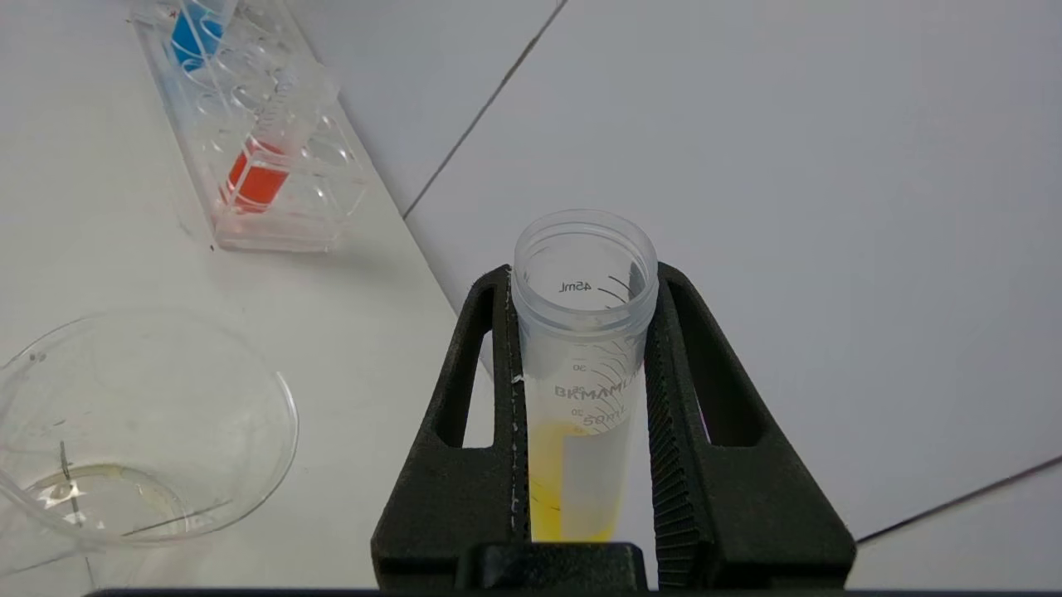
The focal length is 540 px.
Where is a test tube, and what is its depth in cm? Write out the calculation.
Pixel: (308, 89)
Edge pixels: (234, 203), (320, 64)
Apparent size = sqrt((320 - 234)**2 + (203 - 64)**2) = 163 px
Physical size ~ 10.1 cm
Distance from the camera = focal length * physical size / apparent size = 540 * 10.1 / 163 = 33.5 cm
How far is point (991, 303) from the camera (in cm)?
26.0
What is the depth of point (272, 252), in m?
0.37
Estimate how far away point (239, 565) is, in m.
0.24
